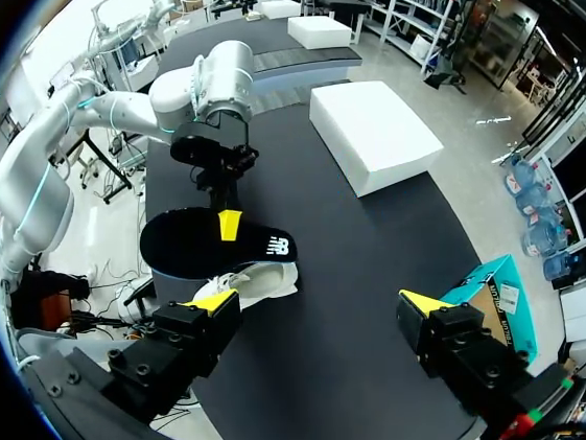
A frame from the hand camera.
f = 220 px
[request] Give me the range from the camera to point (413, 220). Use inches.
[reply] 23.7
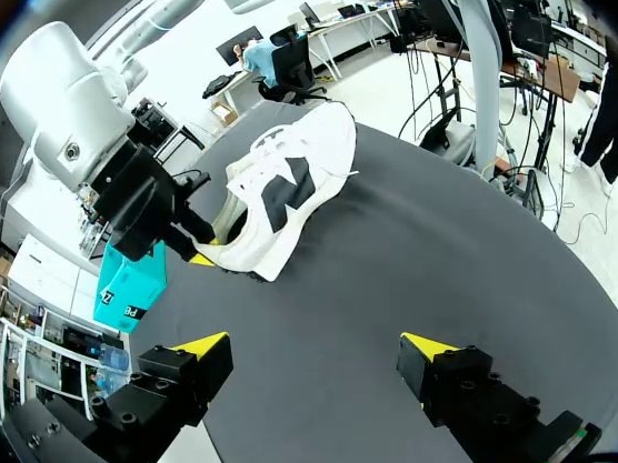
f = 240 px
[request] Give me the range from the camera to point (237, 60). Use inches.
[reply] 95.4
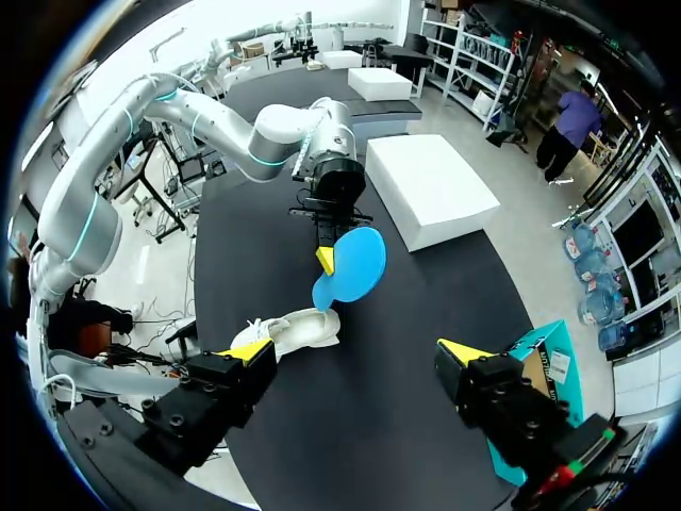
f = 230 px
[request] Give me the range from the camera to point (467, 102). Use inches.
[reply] 105.3
